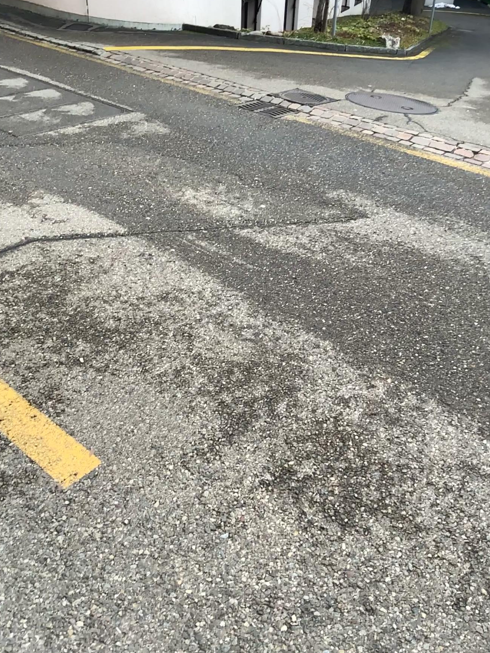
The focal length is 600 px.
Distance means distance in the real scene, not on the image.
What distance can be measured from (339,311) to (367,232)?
3.19 ft

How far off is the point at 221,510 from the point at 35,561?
566 mm

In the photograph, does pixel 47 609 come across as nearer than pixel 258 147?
Yes

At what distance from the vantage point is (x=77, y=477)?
1.97 metres

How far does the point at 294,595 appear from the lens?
170cm

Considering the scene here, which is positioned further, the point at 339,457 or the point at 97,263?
the point at 97,263

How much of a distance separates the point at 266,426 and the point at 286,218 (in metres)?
1.87

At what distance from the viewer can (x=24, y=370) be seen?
2385 millimetres

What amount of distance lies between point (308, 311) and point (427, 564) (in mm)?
1363

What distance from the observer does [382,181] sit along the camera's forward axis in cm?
443

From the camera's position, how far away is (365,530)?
6.21 feet

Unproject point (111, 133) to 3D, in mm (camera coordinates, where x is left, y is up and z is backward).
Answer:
(1098, 1588, -4874)

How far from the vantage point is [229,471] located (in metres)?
2.05

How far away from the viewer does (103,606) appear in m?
1.62

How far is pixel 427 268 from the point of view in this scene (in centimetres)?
336

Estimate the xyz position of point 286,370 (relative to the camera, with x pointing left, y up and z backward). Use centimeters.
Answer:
(-17, -18, -252)

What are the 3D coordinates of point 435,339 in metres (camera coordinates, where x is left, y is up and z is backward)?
(-0.88, -0.06, -2.79)

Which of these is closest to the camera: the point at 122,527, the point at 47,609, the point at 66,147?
the point at 47,609

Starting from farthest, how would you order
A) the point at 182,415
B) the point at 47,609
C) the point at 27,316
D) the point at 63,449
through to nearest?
the point at 27,316
the point at 182,415
the point at 63,449
the point at 47,609

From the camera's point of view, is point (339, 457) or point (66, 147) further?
point (66, 147)

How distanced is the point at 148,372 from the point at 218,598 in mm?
1003

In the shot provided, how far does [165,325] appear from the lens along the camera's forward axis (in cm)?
271

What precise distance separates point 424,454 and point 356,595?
0.65 m
